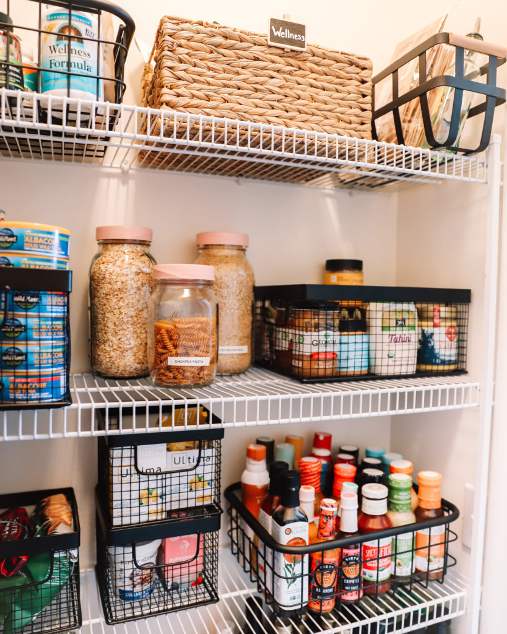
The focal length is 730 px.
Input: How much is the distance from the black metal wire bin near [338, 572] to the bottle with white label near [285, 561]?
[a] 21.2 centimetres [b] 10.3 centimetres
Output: [b]
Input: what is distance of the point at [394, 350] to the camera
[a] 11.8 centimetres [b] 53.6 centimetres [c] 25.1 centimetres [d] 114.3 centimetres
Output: [d]
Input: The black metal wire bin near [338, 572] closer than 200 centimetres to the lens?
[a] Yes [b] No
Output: [a]
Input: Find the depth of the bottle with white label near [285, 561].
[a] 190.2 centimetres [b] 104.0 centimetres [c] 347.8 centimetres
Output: [b]
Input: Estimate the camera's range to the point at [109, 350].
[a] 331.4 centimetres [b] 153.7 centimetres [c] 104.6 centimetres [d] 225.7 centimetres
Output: [c]
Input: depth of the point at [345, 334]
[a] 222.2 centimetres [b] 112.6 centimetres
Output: [b]
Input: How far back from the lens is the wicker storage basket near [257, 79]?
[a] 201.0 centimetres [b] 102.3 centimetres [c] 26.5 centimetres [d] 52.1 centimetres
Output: [b]
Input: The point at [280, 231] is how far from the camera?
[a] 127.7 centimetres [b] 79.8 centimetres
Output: [a]
